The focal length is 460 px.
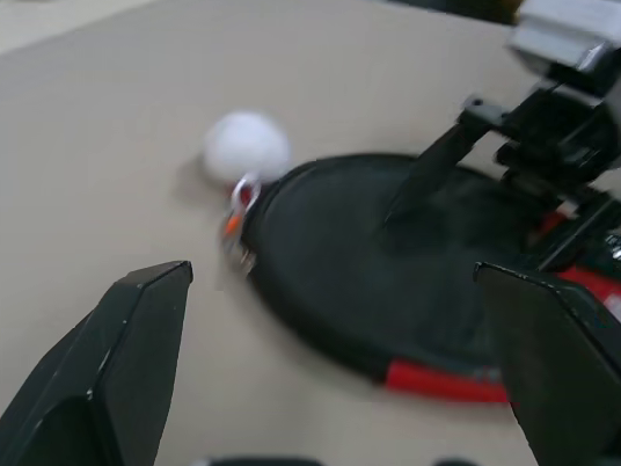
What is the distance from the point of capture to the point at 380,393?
0.189 metres

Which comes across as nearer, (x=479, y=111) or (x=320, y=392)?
(x=320, y=392)

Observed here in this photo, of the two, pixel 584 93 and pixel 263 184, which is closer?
pixel 584 93

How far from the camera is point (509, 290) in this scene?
0.292ft

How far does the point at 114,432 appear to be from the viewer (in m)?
0.061

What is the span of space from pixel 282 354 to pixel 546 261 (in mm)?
130

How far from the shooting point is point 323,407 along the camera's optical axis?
0.596ft

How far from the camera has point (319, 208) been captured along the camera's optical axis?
266 mm

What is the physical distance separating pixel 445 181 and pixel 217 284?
0.155 metres

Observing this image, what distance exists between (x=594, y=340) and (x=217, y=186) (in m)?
0.253

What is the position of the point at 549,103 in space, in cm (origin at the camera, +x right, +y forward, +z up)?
(12.3, 23.7, 6.7)

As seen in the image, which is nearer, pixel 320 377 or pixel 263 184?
pixel 320 377

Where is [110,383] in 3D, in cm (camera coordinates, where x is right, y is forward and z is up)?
(-2.7, 6.1, -2.0)

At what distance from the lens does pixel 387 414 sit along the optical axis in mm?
182

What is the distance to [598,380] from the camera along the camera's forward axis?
0.211ft

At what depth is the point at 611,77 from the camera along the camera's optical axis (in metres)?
0.199

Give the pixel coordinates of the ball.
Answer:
(246, 146)

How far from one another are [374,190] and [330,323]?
4.44 inches
